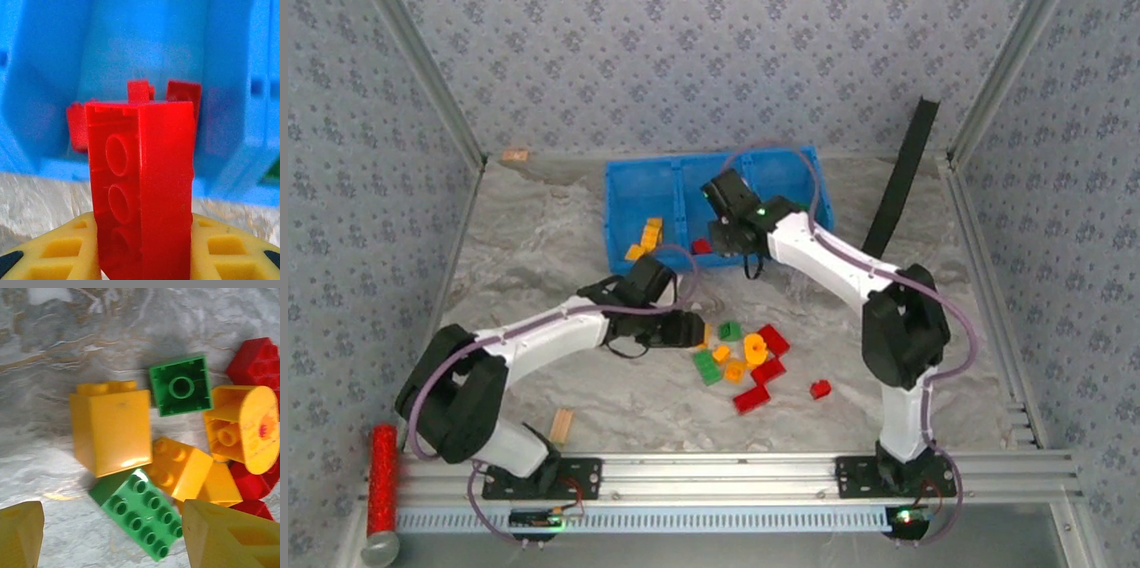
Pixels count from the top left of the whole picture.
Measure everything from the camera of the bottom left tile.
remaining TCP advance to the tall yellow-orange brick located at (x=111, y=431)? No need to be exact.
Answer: 3 centimetres.
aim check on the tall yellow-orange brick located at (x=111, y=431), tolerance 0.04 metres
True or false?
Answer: True.
